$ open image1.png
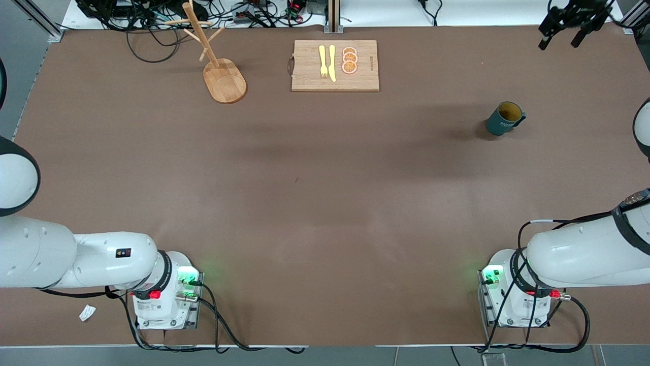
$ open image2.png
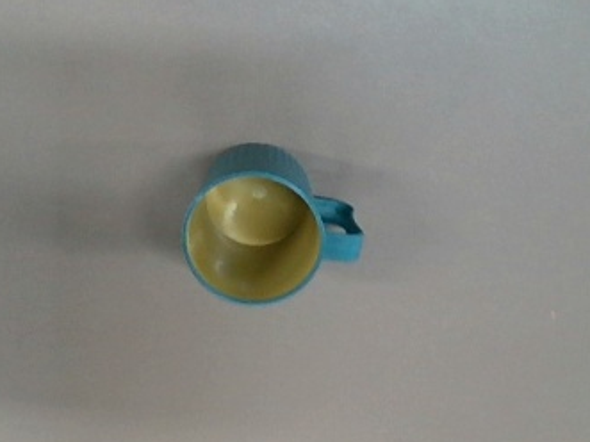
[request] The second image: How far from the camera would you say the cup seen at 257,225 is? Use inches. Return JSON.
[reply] {"value_in": 19.3}
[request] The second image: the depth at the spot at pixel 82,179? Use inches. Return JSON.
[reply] {"value_in": 19.0}
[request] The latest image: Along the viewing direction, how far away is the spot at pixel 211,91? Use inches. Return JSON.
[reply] {"value_in": 18.3}
